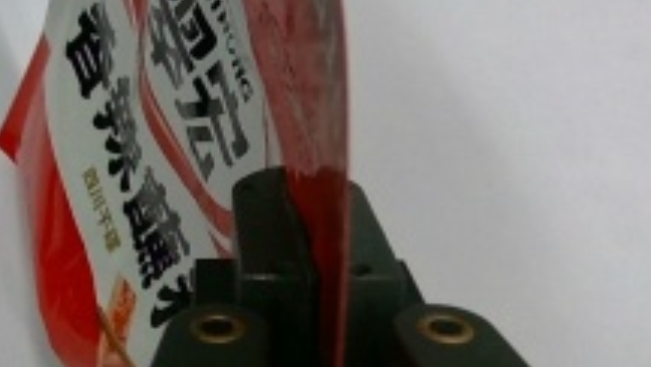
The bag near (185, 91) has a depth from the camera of 138 millimeters.
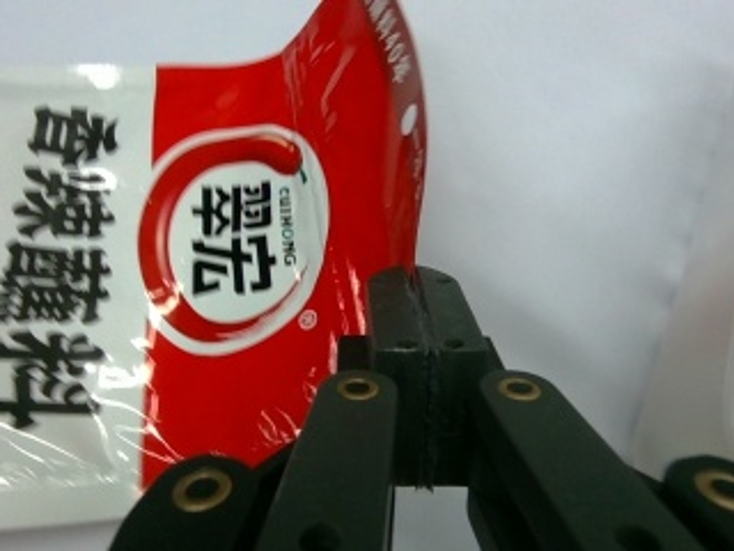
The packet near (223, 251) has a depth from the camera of 146 millimeters.
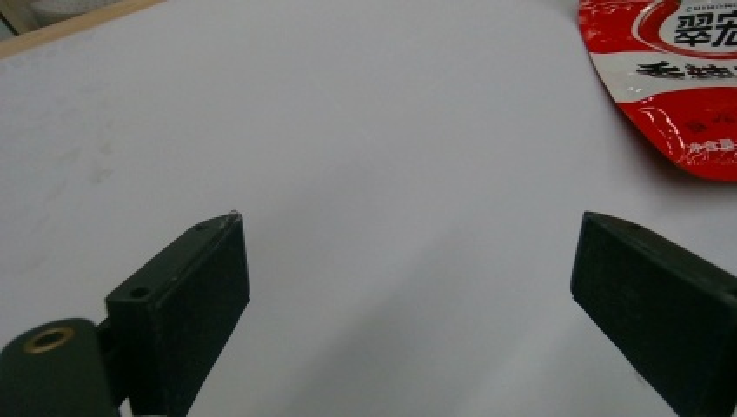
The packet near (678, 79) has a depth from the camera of 219 millimeters.
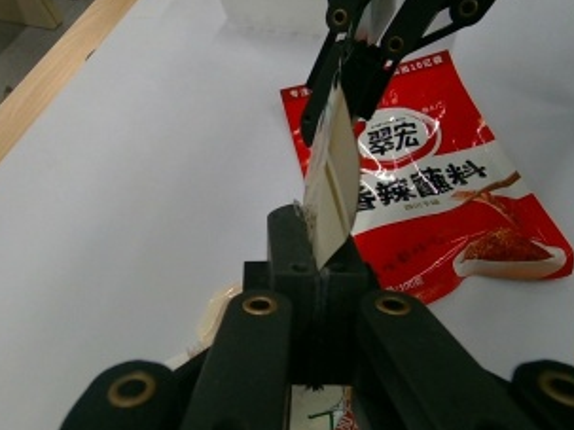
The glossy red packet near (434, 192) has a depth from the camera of 320 millimeters.
